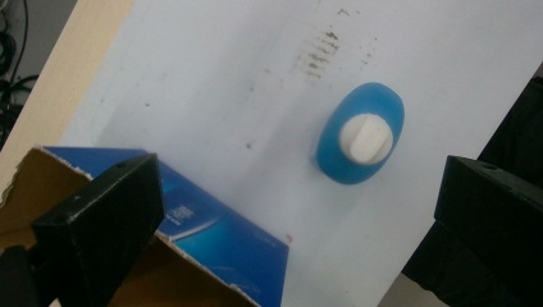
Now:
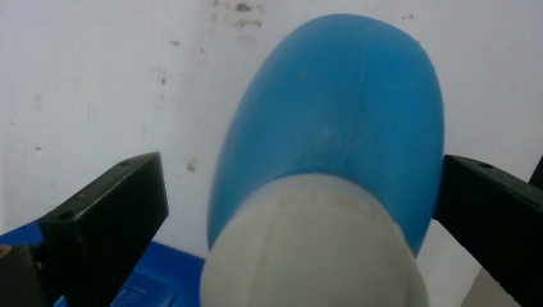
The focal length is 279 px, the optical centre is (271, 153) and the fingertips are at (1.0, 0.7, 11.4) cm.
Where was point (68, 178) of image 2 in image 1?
[158, 130]
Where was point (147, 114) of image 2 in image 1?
[233, 105]
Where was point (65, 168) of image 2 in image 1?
[161, 122]
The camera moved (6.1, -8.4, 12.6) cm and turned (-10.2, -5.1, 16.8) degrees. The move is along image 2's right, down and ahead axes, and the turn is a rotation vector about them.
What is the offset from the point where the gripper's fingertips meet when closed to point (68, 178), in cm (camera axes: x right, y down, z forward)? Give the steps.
Match in image 1: (158, 130)
Lens distortion: small
Without the rotation = (158, 130) rotated by (10.2, 5.1, -16.8) degrees = (175, 111)
Shift in x = 175 - 68 = 107 px
Pixels from centre = 175 - 271 = -96 px
Depth = (focal length · move right - pixels from centre · move ahead) / shift = (279 · 6.1 - (-96) · 12.6) / 107 = (1701.9 - (-1209.6)) / 107 = 2911.5 / 107 = 27.2 cm
Right of the camera ≈ -20.1 cm
Down from the camera ≈ 2.4 cm
Offset = (right, down, depth) - fingertips = (-20.1, 2.4, 27.2) - (1.0, 0.7, 11.4) = (-21.1, 1.7, 15.8) cm
Would the fingertips close on that exact spot? no
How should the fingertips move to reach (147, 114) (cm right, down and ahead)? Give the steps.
Match in image 1: (233, 105)
Lens distortion: small
Without the rotation = (233, 105) rotated by (10.2, 5.1, -16.8) degrees = (237, 63)
Shift in x = 237 - 147 = 90 px
Pixels from centre = 237 - 271 = -34 px
Depth = (focal length · move right - pixels from centre · move ahead) / shift = (279 · 6.1 - (-34) · 12.6) / 90 = (1701.9 - (-428.4)) / 90 = 2130.3 / 90 = 23.7 cm
Right of the camera = (x - centre x) · depth / focal length = (147 - 271) · 23.7 / 279 = -10.5 cm
Down from the camera = (y - centre y) · depth / focal length = (114 - 153) · 23.7 / 279 = -3.3 cm
Offset = (right, down, depth) - fingertips = (-10.5, -3.3, 23.7) - (1.0, 0.7, 11.4) = (-11.5, -4.0, 12.3) cm
Would the fingertips close on that exact spot? no
